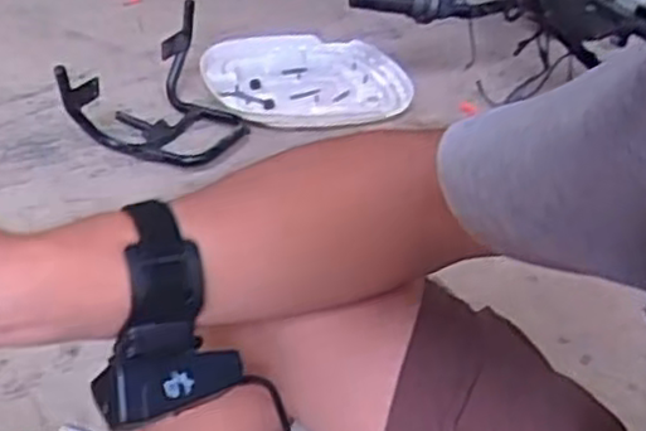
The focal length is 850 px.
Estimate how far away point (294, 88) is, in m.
1.530
